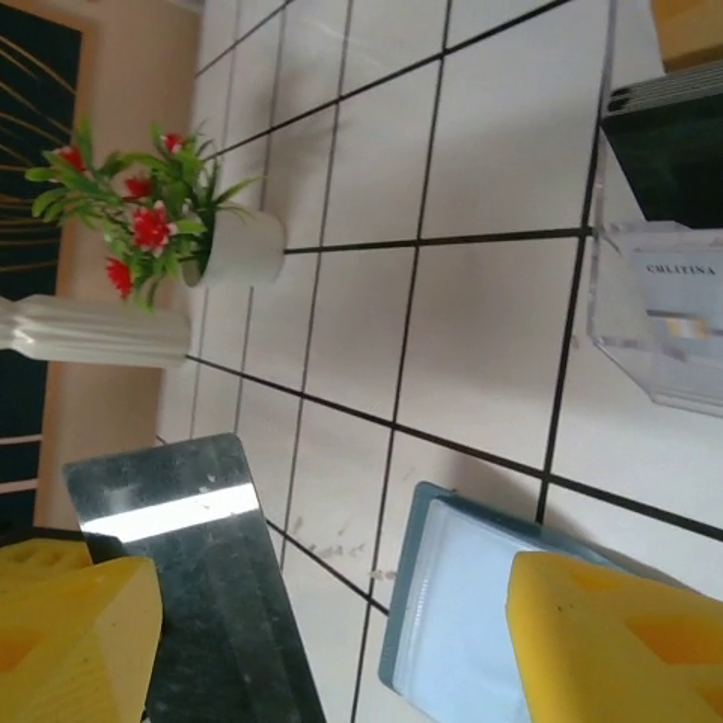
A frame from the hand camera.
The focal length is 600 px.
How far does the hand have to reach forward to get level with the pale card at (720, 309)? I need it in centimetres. 8.3
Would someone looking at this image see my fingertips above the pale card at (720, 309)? no
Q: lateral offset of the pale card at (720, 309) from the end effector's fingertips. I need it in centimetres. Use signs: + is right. 10.6
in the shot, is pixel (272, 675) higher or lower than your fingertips lower
